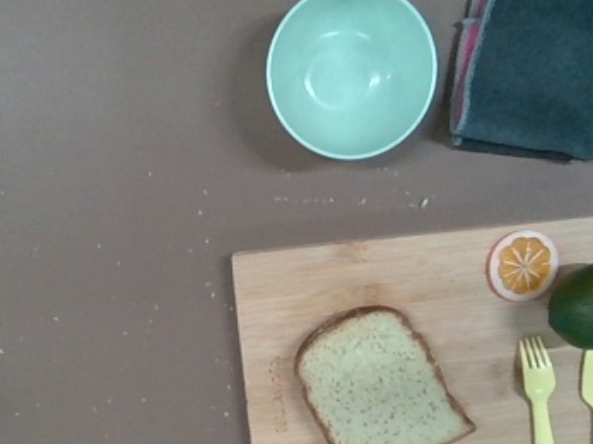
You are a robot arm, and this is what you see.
estimated depth of pixel [294, 431]: 546mm
camera-to-pixel [187, 106] distance: 518mm
distance from camera to pixel [450, 231]: 547mm
